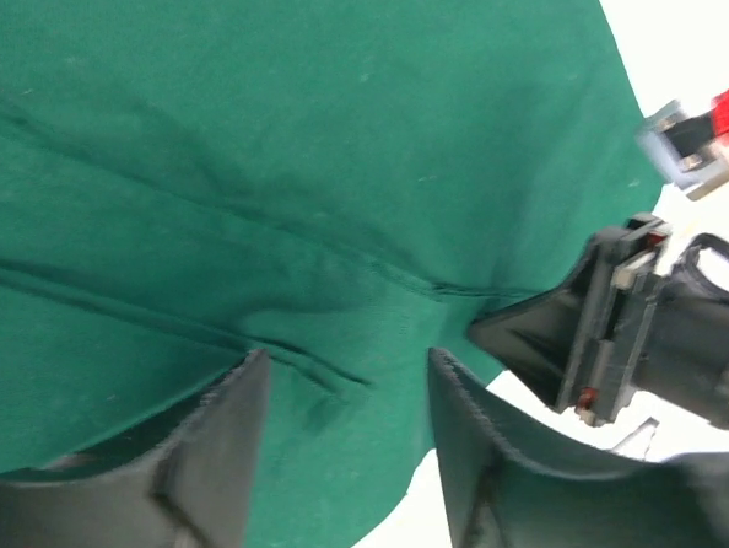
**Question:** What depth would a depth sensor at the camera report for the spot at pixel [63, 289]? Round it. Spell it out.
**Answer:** Five inches.

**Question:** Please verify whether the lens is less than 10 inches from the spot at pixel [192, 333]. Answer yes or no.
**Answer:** Yes.

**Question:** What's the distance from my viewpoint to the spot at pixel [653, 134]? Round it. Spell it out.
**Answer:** Eight inches.

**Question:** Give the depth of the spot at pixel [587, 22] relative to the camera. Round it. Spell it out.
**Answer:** Ten inches.

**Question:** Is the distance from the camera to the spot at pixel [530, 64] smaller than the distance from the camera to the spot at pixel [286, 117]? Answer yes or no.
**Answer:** No.

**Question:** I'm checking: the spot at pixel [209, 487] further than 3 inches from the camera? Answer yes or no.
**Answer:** Yes.

